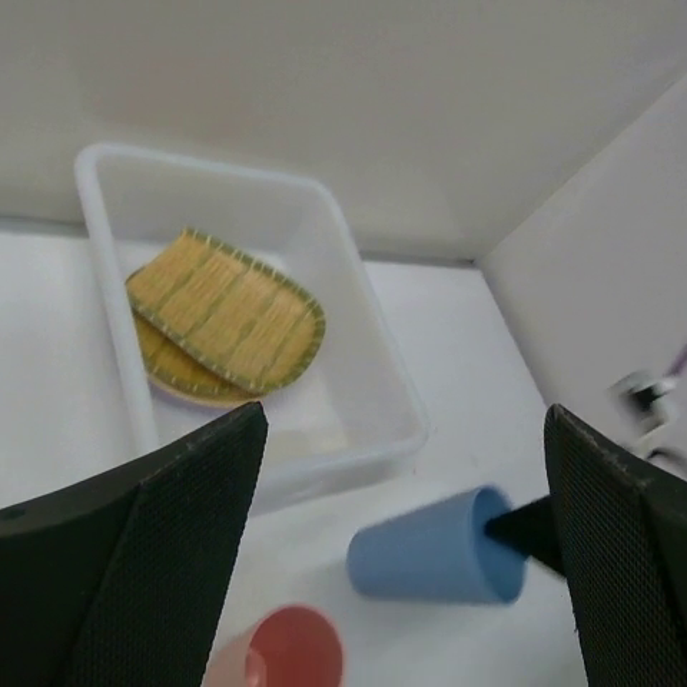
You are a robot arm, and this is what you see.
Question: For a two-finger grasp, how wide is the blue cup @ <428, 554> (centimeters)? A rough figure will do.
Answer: 8 centimetres.

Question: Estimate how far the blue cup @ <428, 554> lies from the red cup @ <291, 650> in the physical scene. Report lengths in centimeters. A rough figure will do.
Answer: 17 centimetres.

